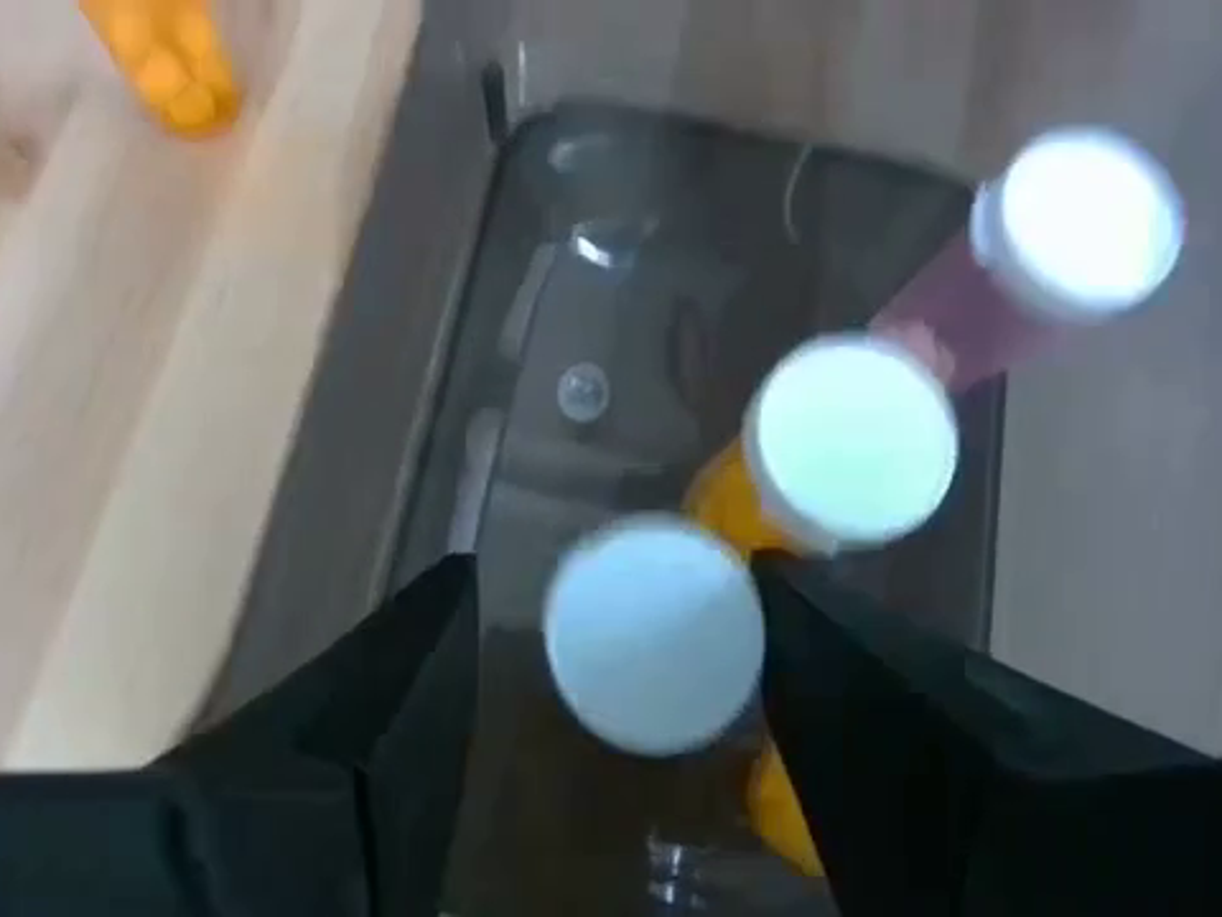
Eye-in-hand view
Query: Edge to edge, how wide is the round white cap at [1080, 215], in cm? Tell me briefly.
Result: 2.7 centimetres or so.
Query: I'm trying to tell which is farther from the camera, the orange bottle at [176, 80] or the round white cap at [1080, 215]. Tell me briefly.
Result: That would be the orange bottle.
